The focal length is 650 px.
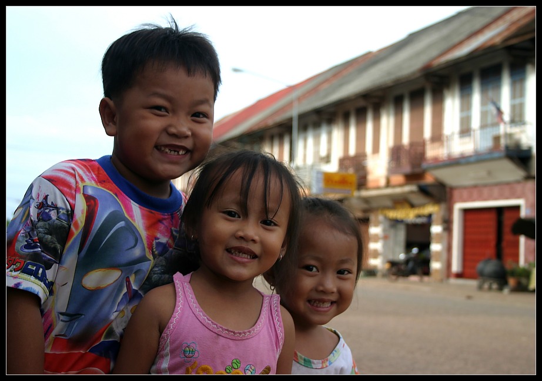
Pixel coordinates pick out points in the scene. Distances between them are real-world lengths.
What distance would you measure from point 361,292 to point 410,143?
26.7ft

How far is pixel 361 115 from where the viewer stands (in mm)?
25156

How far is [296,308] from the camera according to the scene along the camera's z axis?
2.10 metres

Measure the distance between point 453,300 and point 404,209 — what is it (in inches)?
352

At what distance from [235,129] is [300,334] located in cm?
2771

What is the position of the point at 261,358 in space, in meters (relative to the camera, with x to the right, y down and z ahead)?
(-0.03, 0.44, 1.71)

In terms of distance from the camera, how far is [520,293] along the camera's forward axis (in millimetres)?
17203

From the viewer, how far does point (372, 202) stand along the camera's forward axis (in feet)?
85.1

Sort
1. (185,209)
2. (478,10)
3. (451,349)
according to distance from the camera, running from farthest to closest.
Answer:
(478,10), (451,349), (185,209)

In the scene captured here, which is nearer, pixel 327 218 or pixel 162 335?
pixel 162 335

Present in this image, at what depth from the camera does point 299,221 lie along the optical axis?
1.93 metres

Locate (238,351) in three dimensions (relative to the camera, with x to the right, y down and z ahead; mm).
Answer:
(-85, 417, 1688)

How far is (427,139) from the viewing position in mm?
21859

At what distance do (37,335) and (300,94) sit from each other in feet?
88.0

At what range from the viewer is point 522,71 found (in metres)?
18.2

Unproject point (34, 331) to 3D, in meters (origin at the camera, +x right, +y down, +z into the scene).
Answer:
(-0.57, 0.34, 1.55)

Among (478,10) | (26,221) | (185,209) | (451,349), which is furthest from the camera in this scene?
(478,10)

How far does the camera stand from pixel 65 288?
1642mm

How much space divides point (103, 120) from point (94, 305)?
53 centimetres

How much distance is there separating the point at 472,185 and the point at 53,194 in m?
20.5

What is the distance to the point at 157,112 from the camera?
69.4 inches

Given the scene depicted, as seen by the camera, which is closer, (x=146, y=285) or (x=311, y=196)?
(x=146, y=285)

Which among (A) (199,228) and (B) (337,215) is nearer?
(A) (199,228)
